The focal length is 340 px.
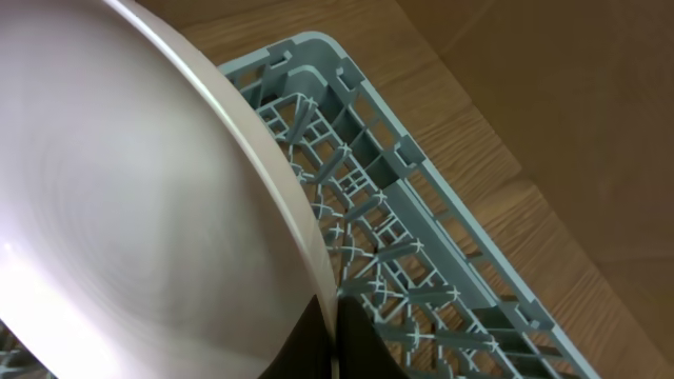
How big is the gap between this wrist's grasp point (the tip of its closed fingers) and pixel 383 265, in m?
0.275

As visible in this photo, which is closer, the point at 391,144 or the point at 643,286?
the point at 391,144

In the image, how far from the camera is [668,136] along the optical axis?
36.3 centimetres

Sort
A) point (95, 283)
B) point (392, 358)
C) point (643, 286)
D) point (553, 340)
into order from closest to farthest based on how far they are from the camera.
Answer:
point (392, 358)
point (95, 283)
point (553, 340)
point (643, 286)

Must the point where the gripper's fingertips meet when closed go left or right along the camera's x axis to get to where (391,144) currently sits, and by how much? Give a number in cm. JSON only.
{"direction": "right", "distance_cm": 5.7}

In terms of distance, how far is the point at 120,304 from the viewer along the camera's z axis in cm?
14.8

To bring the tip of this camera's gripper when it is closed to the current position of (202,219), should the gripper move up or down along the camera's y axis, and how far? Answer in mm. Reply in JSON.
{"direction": "up", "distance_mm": 24}

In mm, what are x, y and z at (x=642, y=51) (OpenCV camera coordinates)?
(318, -141, 349)

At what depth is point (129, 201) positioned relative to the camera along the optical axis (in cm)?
12.7

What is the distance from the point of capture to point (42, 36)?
0.325 feet

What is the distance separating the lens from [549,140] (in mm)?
457

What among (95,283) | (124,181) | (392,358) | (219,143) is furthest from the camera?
(95,283)

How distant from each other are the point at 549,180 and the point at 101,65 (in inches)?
21.04

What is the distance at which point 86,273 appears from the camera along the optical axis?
14.7 cm

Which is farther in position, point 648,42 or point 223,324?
point 648,42

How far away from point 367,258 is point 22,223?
0.933 ft

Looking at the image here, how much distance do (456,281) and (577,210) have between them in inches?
9.64

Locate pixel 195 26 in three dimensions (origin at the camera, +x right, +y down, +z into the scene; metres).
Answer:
(-0.163, -0.189, 0.398)

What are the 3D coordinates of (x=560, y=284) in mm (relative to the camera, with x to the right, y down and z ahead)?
(304, 130, 454)

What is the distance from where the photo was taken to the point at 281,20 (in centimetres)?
44.5

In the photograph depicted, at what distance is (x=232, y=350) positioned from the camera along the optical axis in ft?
0.443

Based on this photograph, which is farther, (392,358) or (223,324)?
(223,324)

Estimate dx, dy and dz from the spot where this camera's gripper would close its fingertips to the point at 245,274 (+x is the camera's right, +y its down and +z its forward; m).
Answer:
(-0.030, -0.006, 0.021)

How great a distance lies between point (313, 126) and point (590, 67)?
0.324m

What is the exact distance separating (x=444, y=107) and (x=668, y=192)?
27.2 centimetres

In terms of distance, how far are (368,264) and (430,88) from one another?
0.923 ft

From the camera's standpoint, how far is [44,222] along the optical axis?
14.1cm
